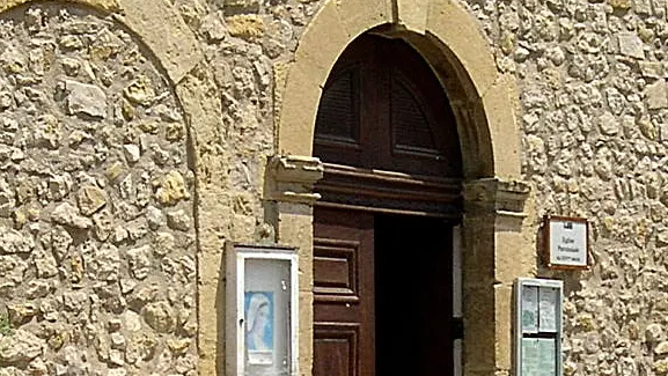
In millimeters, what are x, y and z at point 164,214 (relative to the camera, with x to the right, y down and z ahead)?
(-845, 134, 9099)

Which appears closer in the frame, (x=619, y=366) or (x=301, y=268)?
(x=301, y=268)

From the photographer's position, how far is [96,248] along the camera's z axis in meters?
8.76

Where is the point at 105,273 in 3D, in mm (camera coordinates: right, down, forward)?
(-1102, 416, 8795)

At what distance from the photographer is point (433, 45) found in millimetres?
10748

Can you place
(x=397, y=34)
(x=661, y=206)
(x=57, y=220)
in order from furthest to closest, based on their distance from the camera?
(x=661, y=206)
(x=397, y=34)
(x=57, y=220)

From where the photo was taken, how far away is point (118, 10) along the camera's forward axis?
8.92 meters

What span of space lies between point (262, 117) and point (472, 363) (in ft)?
7.84

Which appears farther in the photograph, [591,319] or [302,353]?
[591,319]

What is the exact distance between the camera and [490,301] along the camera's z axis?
1099 cm

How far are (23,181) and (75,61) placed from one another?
2.19ft

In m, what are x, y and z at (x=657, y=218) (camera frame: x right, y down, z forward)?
(2.24, 0.21, 12.46)

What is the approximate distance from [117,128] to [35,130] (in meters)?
0.51

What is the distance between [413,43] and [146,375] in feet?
9.54

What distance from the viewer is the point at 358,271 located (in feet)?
34.1

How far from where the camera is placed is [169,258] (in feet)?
29.8

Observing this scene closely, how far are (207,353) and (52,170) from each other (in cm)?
130

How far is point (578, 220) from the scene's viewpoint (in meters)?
11.7

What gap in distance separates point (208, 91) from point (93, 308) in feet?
4.41

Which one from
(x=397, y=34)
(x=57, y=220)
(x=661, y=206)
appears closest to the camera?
(x=57, y=220)

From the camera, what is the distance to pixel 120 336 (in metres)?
8.83

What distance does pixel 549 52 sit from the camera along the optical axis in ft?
37.9

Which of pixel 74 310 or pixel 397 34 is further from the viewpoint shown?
pixel 397 34
